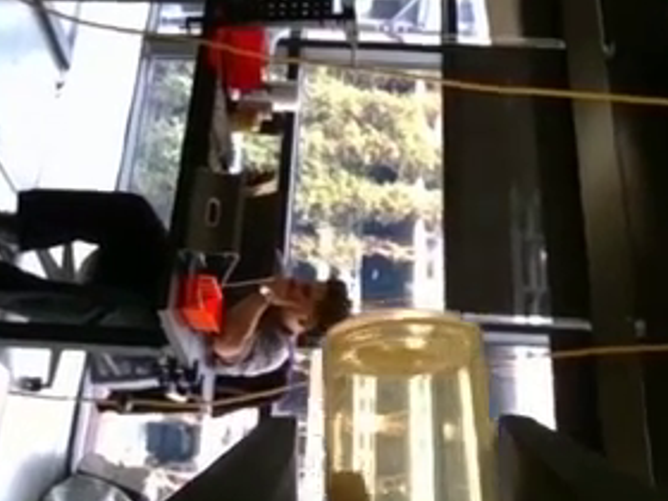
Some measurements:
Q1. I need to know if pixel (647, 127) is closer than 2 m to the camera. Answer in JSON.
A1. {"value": false}

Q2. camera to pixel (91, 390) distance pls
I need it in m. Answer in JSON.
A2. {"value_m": 2.01}

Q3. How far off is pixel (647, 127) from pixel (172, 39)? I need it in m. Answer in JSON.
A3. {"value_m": 1.67}

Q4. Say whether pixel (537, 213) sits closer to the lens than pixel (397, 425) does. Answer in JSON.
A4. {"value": false}

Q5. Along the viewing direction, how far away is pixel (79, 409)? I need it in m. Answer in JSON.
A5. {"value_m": 2.37}

